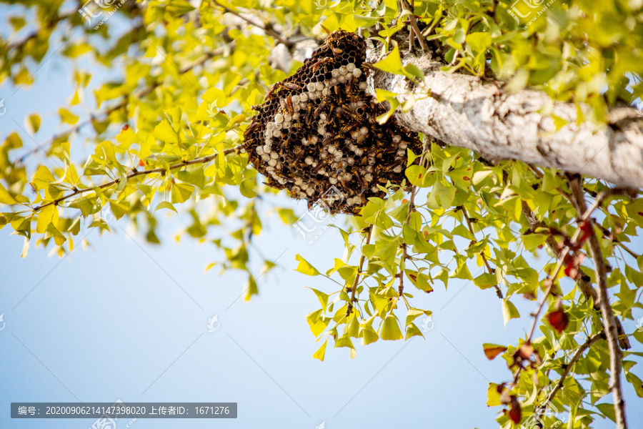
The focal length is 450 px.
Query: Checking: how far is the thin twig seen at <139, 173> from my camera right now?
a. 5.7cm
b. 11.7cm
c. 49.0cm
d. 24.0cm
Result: c.
